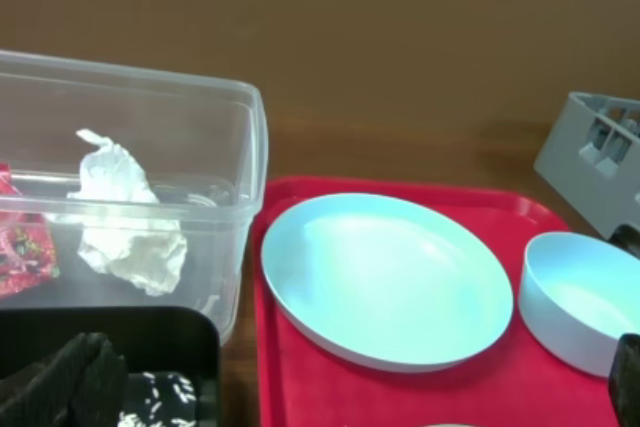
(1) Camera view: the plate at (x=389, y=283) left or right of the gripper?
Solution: Right.
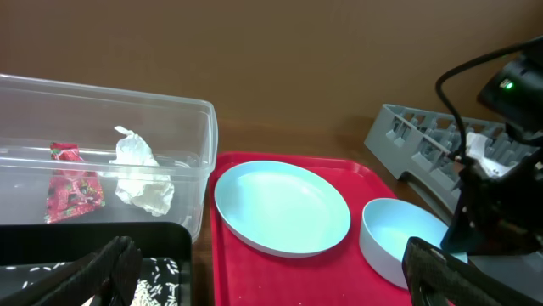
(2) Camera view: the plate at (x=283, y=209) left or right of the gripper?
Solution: Right.
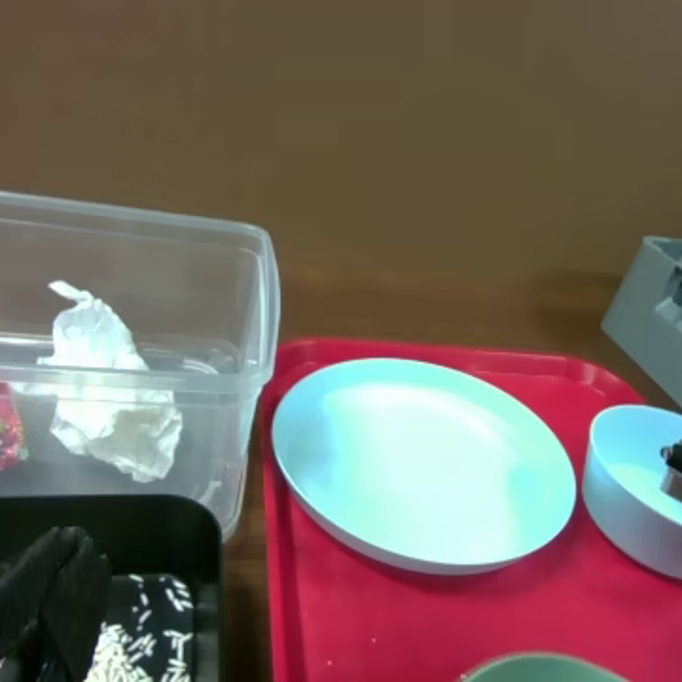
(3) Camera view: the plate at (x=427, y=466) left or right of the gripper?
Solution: Right.
